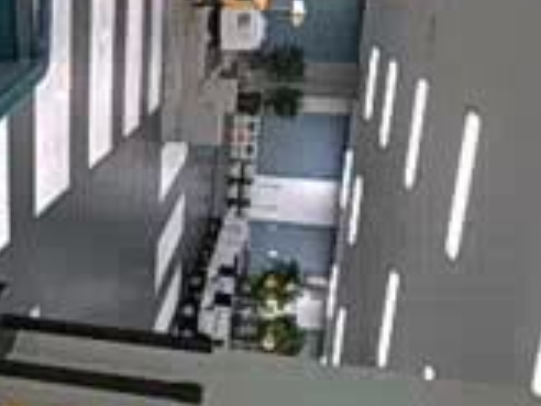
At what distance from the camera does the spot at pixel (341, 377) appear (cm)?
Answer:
312.1
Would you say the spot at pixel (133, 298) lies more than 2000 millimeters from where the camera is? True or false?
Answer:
true
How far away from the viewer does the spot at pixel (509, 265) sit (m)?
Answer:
5.285
